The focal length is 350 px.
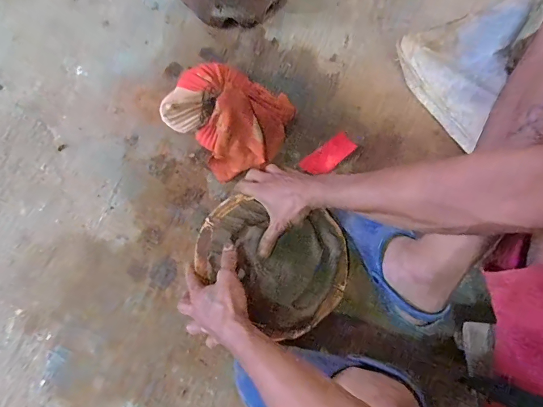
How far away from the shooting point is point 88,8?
0.78 meters

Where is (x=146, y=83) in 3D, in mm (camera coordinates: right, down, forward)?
(-252, -242, 711)

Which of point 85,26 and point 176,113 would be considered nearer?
point 176,113

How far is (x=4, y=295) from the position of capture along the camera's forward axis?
0.57 meters

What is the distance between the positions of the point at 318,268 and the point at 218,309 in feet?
0.57

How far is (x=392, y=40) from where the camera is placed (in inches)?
30.04

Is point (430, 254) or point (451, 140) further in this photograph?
point (451, 140)

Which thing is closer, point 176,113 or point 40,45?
point 176,113

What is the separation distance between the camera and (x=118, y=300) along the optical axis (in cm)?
57.3

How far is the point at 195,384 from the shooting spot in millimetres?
530

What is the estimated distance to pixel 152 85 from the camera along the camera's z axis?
0.71 meters

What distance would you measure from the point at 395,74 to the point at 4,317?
0.82m

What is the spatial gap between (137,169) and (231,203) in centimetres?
20.3

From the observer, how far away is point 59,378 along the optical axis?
528 mm

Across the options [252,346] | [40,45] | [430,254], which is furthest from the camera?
[40,45]

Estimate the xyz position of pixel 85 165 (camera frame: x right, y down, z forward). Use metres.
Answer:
(-0.343, -0.069, 0.649)

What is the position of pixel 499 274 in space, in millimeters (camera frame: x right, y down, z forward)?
(277, 87, 430)

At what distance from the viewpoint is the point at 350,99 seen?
2.277 ft

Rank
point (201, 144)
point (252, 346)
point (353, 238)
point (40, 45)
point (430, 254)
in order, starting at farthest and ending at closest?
point (40, 45) → point (201, 144) → point (353, 238) → point (430, 254) → point (252, 346)

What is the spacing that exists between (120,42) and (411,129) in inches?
24.66

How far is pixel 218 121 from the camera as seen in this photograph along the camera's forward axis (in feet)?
1.95

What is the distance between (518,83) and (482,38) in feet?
1.43

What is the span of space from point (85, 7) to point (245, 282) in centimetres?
70.6
